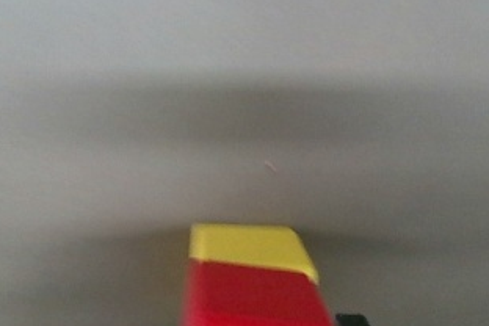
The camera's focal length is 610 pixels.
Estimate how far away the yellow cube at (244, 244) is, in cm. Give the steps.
True size: about 5.9 cm
Opposite edges: (189, 234), (309, 257)
Apparent size = sqrt((309 - 189)^2 + (257 - 234)^2) = 122 px
Distance from the camera = focal length * true size / apparent size = 610 * 5.9 / 122 = 29.5 cm
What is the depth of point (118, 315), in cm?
30.7
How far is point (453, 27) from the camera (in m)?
0.289
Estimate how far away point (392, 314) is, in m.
0.311
